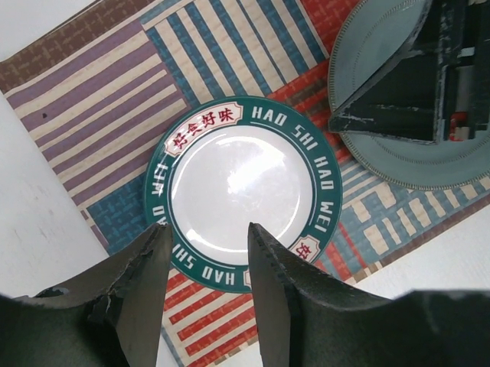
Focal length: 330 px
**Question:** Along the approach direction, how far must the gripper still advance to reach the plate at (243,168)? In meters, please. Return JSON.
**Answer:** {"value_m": 0.156}

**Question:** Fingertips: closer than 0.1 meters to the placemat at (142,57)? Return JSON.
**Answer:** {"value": false}

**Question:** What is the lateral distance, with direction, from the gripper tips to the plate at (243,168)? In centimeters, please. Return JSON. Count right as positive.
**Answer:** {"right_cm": 3.5}

